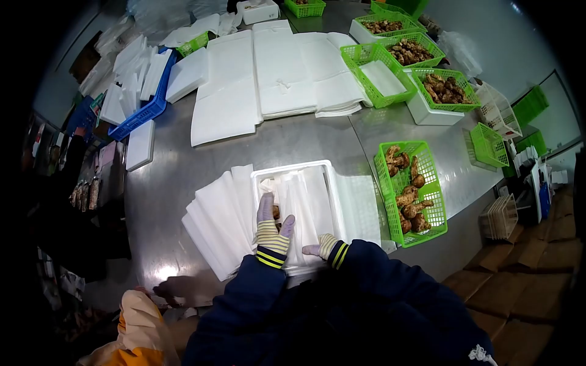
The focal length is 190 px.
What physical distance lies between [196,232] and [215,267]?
0.440ft

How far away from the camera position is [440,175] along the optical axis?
0.65 metres

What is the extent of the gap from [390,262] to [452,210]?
543 millimetres

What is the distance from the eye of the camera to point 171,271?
1.753 ft

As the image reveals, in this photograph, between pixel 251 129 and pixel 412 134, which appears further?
pixel 412 134

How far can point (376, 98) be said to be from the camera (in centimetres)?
63.5

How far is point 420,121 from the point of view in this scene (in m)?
0.66

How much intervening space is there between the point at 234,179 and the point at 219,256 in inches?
9.87

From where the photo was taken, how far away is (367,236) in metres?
0.60

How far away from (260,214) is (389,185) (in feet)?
1.30

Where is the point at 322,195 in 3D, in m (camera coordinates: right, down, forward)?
(0.051, 0.000, 0.507)

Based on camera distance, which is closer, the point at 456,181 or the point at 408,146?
the point at 408,146

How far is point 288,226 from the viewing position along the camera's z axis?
15.88 inches

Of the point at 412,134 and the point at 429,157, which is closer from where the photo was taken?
the point at 429,157

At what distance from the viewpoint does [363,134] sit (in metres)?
0.67

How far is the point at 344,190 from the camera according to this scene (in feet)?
2.03

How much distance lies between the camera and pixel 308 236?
0.46 meters

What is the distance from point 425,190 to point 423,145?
169 mm

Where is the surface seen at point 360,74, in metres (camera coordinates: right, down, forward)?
(0.234, -0.502, 0.632)

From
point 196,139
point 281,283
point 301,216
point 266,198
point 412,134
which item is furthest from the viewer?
point 412,134

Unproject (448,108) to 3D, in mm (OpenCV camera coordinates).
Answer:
(603, -364, 546)

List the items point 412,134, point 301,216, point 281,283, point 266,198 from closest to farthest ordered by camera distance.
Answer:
1. point 281,283
2. point 266,198
3. point 301,216
4. point 412,134

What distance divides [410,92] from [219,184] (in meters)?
0.84
